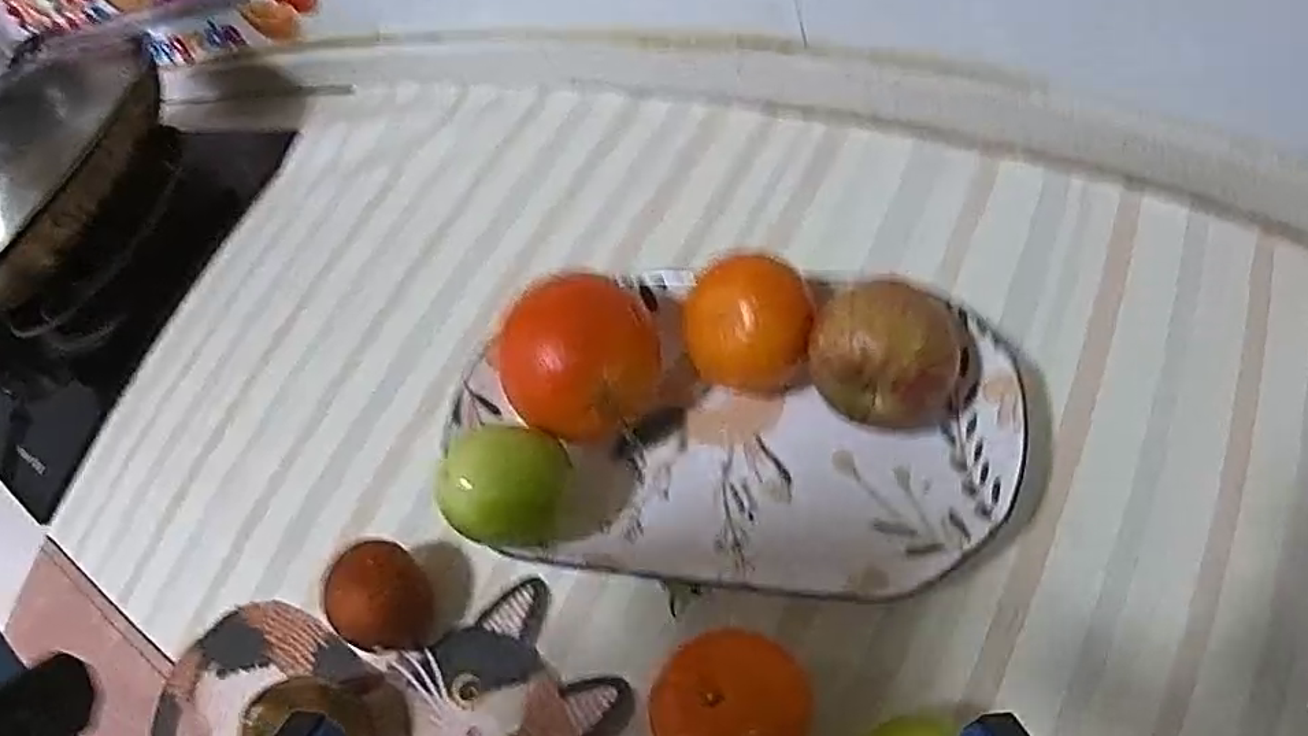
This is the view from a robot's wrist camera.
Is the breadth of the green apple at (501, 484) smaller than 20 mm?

Nope.

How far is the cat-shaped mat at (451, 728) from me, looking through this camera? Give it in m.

0.377 m.

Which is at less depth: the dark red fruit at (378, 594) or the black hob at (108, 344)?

The dark red fruit.

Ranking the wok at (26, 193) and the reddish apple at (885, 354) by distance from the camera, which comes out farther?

The wok.

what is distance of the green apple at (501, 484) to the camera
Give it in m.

0.348 m.

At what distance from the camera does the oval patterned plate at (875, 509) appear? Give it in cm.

35.4 cm.

